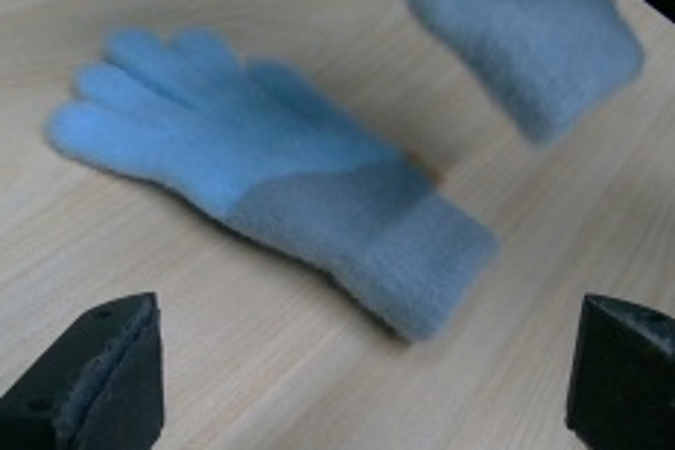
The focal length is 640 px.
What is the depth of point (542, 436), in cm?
18.2
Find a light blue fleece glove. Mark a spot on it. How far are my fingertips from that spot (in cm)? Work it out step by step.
Where the fingertips would meet: pixel (367, 337), depth ≈ 11.4 cm
Light blue fleece glove: pixel (211, 127), depth ≈ 19.0 cm
Ahead = object depth - fingertip depth = 19.0 - 11.4 = 7.6 cm
Right of the fingertips ≈ -4.0 cm
Down from the fingertips ≈ -5.8 cm
Straight-line distance = √(ahead² + right² + down²) = √(7.6² + (-4.0)² + (-5.8)²) = 10.4 cm
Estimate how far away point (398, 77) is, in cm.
25.8
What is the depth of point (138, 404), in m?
0.085
